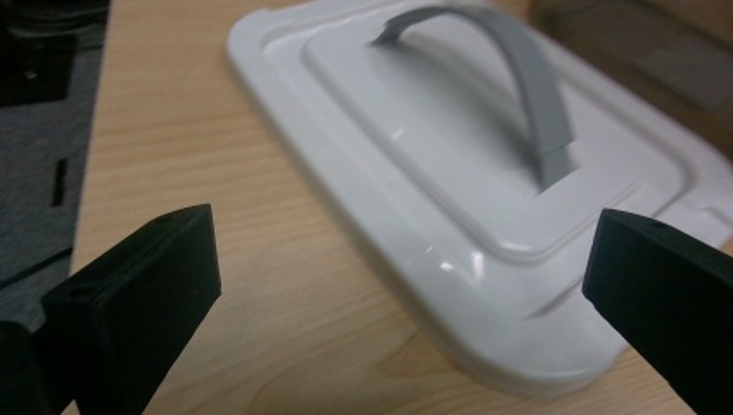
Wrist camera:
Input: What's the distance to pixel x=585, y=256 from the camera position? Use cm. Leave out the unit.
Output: 15.5
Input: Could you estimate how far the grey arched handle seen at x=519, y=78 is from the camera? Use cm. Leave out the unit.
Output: 15.8
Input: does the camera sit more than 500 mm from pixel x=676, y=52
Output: no
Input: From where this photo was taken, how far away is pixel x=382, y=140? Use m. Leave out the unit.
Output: 0.182
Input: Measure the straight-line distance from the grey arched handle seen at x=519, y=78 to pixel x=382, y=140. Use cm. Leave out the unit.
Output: 6.6
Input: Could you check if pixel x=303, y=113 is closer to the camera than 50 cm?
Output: yes
